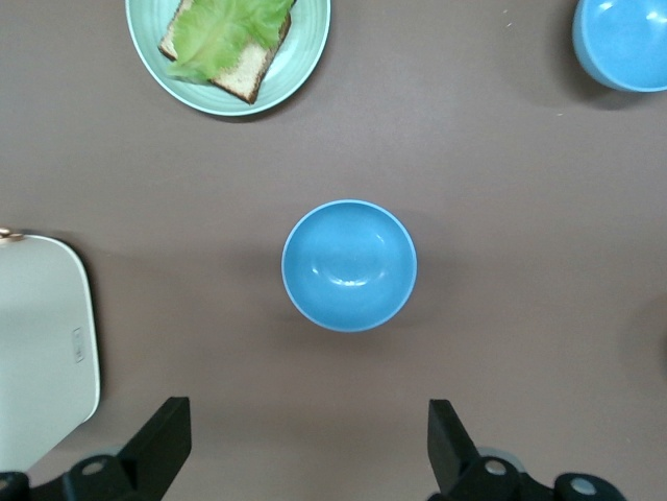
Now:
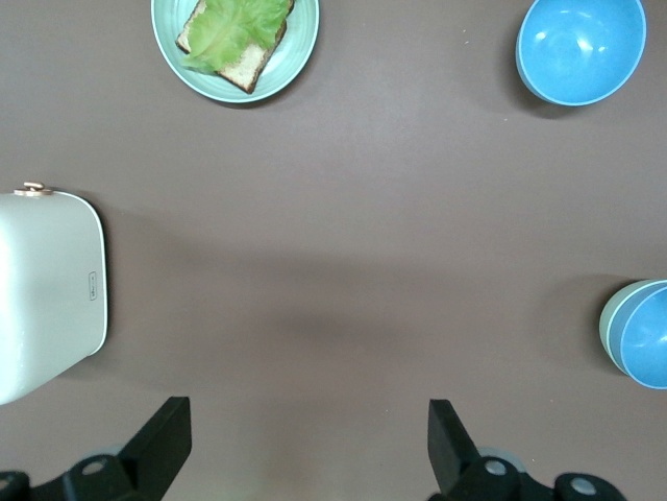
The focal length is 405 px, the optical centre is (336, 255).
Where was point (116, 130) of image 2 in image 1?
[94, 158]
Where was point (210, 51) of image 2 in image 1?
[200, 56]
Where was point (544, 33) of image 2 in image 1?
[609, 3]
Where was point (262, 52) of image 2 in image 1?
[263, 53]
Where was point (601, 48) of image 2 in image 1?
out of view
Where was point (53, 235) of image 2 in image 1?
[23, 292]
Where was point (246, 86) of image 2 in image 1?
[247, 94]
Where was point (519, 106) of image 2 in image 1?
[576, 98]
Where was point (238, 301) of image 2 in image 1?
[252, 348]
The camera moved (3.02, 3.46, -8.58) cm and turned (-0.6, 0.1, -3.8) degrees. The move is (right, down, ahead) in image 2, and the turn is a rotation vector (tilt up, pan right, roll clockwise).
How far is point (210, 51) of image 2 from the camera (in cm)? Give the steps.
In image 1: (200, 56)
Lens distortion: small
Without the rotation = (200, 56) rotated by (0.6, -0.1, 3.8) degrees = (212, 42)
Parallax in y = 42 - 51 = -9 px, too small to triangulate
Depth: about 47.5 cm
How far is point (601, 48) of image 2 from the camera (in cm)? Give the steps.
In image 1: out of view, so can't triangulate
Depth: about 46.8 cm
